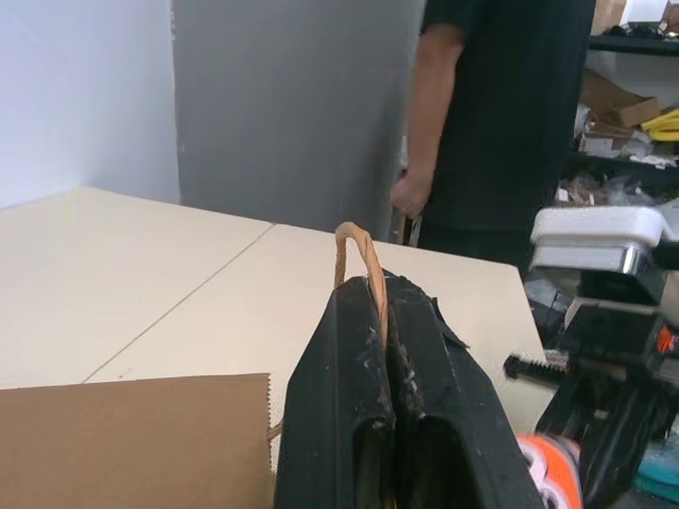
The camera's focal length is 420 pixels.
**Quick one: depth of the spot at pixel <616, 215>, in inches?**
Around 5.6in.

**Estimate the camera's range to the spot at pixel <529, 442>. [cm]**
Approximately 15.3cm.

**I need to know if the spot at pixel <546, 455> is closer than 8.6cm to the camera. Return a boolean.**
false

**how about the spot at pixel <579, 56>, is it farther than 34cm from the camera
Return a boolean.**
true

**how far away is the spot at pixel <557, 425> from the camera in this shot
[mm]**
I'd estimate 172mm.

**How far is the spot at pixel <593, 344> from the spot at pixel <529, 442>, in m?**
roughly 0.051m

